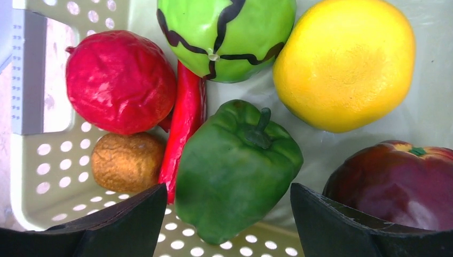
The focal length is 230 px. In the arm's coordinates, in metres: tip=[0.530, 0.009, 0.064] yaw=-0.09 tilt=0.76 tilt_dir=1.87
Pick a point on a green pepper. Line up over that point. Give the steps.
Green pepper: at (241, 163)
Where the gripper would land: (226, 188)
Error right in the picture ≈ 0.015 m
Error up in the picture ≈ 0.020 m
Picture right, in the arm's axes = (cos(yaw), sin(yaw)) = (cos(-0.09), sin(-0.09)) = (0.996, -0.090)
Picture up, in the arm's axes = (-sin(yaw), cos(yaw)) = (0.090, 0.996)
Move = error right × picture right + error up × picture up = 0.015 × (0.996, -0.090) + 0.020 × (0.090, 0.996) = (0.017, 0.019) m
New position = tip + move = (0.530, 0.009) + (0.017, 0.019) = (0.547, 0.028) m
Distance to move = √(0.017² + 0.019²) = 0.025 m
Already lined up (within 0.02 m)? 0.025 ≥ 0.02, so no
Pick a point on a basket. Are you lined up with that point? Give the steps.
Basket: at (57, 195)
Where the gripper would land: (226, 188)
Error right in the picture ≈ -0.135 m
Error up in the picture ≈ -0.014 m
Picture right, in the arm's axes = (cos(yaw), sin(yaw)) = (cos(-0.09), sin(-0.09)) = (0.996, -0.090)
Picture up, in the arm's axes = (-sin(yaw), cos(yaw)) = (0.090, 0.996)
Move = error right × picture right + error up × picture up = -0.135 × (0.996, -0.090) + (-0.014) × (0.090, 0.996) = (-0.136, -0.002) m
New position = tip + move = (0.530, 0.009) + (-0.136, -0.002) = (0.394, 0.007) m
Distance to move = √((-0.136)² + (-0.002)²) = 0.136 m
Lined up (within 0.02 m)? 0.136 ≥ 0.02, so no
